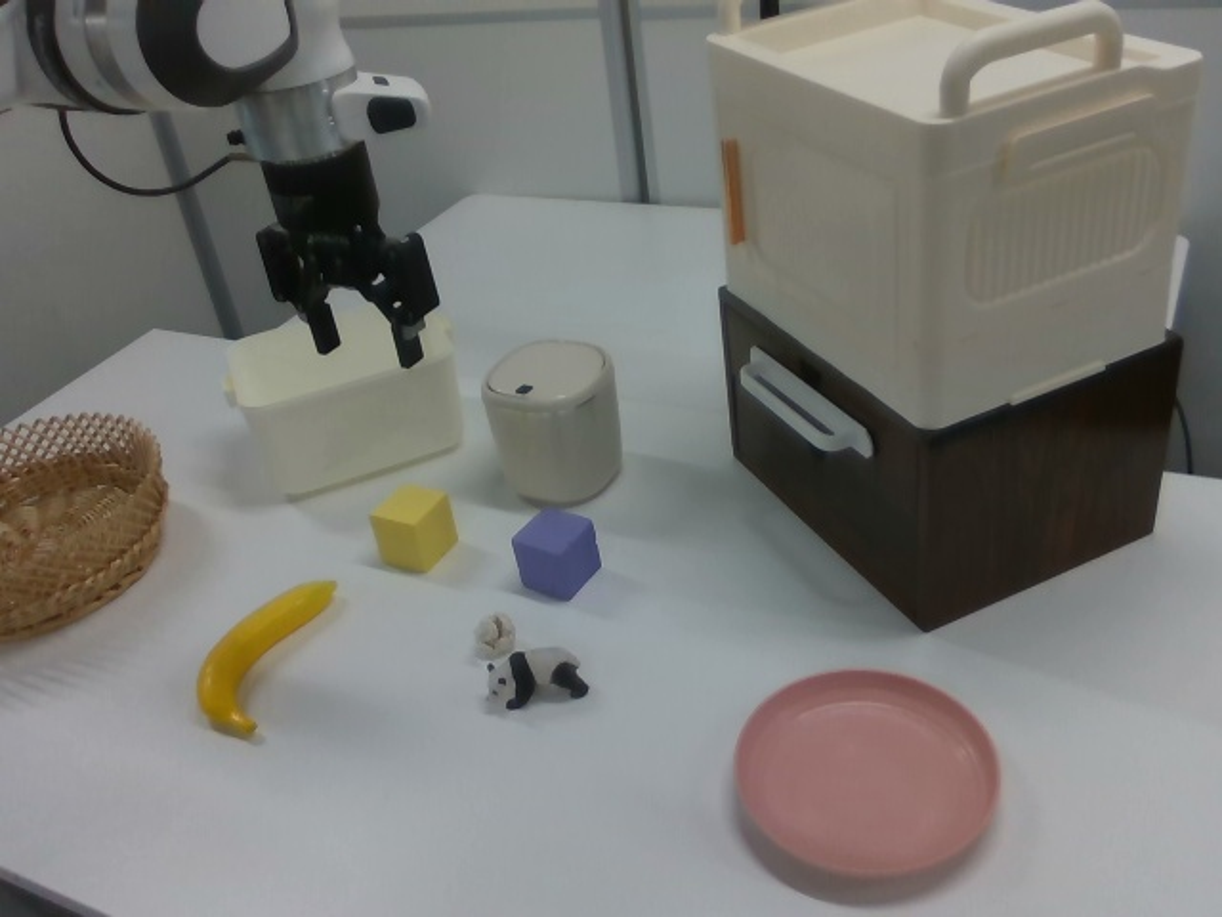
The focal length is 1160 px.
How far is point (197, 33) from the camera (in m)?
0.67
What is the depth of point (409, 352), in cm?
88.1
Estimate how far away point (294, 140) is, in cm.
78.1
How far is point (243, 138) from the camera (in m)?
0.80
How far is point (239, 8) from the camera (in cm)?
68.9
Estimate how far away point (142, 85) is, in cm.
68.5
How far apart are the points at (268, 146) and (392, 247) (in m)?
0.11
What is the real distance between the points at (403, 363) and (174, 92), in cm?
26.6
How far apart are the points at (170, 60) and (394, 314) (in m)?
0.24
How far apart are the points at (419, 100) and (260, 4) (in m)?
0.13
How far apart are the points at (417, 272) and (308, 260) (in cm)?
8.8
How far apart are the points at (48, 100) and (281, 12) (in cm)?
16.1
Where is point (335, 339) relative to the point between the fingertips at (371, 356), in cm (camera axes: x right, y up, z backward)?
-3.3, 1.6, -2.0
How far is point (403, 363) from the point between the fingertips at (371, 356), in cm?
4.5
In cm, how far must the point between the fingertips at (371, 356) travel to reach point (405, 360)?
4.8
